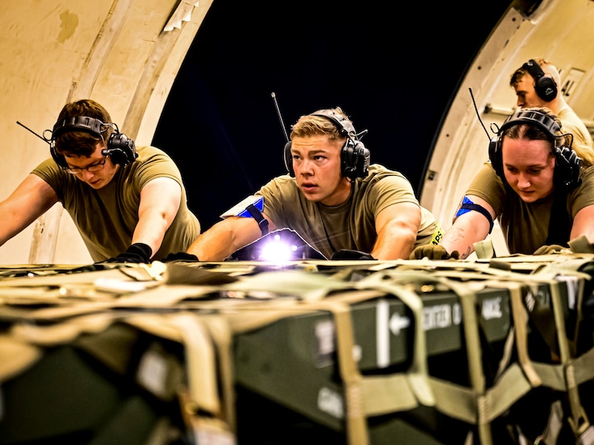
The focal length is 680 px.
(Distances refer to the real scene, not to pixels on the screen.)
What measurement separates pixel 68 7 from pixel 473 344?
105 inches

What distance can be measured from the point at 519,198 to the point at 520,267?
1.44 m

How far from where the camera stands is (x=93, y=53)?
10.7 ft

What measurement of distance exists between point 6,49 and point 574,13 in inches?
148

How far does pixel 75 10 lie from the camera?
3.08 meters

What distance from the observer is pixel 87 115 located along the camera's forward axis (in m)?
2.71

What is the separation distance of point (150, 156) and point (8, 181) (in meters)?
0.82

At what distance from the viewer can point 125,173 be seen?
113 inches

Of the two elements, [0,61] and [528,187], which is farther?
[0,61]

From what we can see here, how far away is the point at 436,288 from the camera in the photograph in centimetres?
100

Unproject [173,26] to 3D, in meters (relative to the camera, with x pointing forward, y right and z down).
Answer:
(3.41, -0.62, -0.98)

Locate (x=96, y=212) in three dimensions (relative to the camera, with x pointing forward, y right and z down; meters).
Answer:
(3.00, -0.88, -0.04)

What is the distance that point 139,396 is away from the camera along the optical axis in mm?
633

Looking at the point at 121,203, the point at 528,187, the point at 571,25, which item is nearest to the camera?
the point at 528,187

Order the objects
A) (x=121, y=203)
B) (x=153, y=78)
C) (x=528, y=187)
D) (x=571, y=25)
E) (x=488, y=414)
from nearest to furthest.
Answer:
(x=488, y=414), (x=528, y=187), (x=121, y=203), (x=153, y=78), (x=571, y=25)

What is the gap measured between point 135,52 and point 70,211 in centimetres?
91

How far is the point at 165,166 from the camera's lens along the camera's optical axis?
2.81 m

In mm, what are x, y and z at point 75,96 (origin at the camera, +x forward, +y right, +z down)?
(3318, -1078, -615)

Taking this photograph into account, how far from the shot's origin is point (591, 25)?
16.3ft

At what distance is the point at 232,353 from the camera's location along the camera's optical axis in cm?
66

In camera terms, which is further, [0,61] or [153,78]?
[153,78]

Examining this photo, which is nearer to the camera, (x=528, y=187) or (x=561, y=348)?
(x=561, y=348)

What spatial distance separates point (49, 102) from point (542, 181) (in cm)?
225
